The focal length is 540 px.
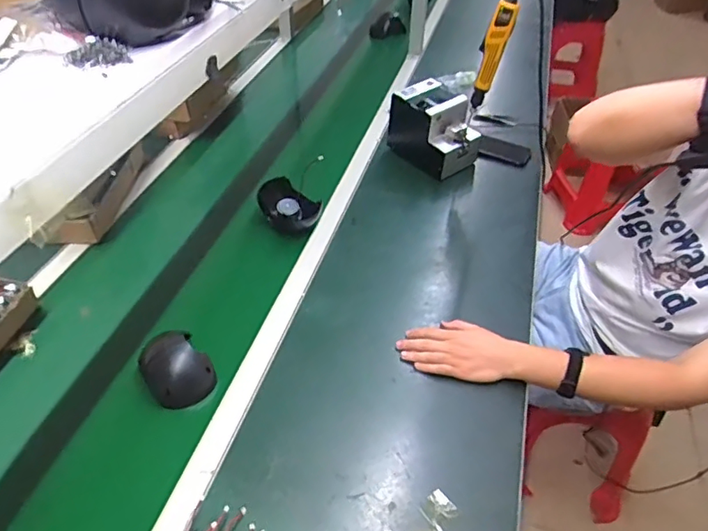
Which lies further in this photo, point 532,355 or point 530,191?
point 530,191

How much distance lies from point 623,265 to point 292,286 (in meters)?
0.607

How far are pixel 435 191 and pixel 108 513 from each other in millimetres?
882

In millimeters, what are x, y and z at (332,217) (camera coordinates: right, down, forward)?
(-46, -101, 1118)

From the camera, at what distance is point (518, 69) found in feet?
6.964

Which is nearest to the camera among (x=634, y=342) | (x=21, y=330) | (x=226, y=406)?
(x=226, y=406)

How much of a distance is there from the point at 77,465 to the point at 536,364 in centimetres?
68.9

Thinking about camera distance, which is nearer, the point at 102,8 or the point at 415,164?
the point at 102,8

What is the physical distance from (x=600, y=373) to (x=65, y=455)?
0.817 metres

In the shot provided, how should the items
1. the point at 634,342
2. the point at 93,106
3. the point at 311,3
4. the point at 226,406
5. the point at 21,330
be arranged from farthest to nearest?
the point at 311,3, the point at 634,342, the point at 21,330, the point at 226,406, the point at 93,106

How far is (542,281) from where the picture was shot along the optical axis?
3.917ft

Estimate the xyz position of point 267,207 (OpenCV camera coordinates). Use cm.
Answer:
(-17.3, -11.7, 108.1)

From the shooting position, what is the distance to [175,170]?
132.9 cm

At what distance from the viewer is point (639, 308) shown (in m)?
0.938

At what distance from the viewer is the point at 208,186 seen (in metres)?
1.436

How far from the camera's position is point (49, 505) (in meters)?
0.723

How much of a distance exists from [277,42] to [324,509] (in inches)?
60.72

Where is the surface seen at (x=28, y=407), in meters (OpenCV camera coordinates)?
(-0.509, 0.222, 0.841)

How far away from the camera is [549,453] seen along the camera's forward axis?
146.3 cm

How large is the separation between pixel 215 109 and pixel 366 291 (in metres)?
0.725

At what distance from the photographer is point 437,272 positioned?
1068mm

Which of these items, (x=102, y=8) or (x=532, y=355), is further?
(x=532, y=355)

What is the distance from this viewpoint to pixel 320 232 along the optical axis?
3.559ft
